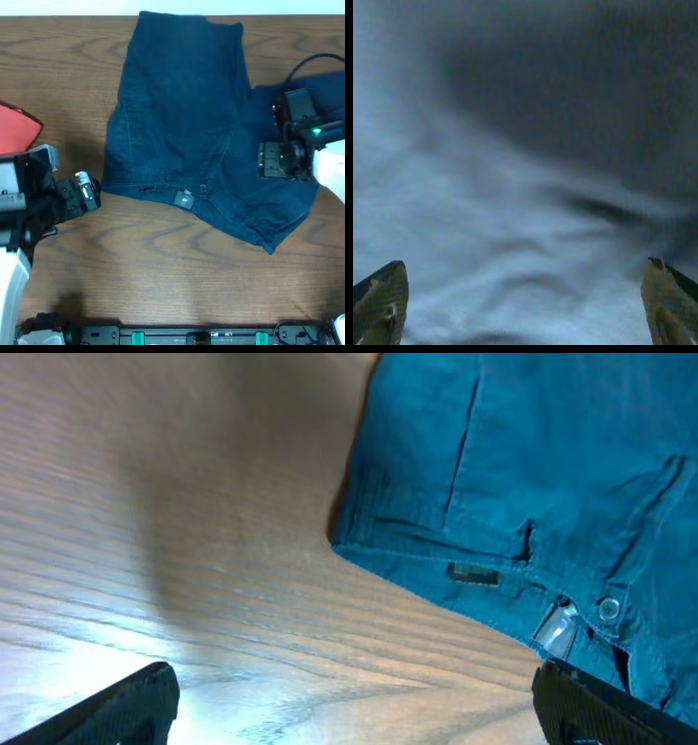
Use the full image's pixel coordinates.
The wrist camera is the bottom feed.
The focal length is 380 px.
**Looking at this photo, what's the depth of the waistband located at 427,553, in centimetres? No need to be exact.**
Approximately 23 centimetres

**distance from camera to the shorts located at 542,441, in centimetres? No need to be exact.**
Approximately 27 centimetres

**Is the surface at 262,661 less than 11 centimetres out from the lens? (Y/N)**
N

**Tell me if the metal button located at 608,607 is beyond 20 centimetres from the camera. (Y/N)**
Y

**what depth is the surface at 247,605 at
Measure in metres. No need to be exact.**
Approximately 0.20 metres

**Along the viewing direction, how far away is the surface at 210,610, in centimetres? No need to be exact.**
Approximately 20 centimetres

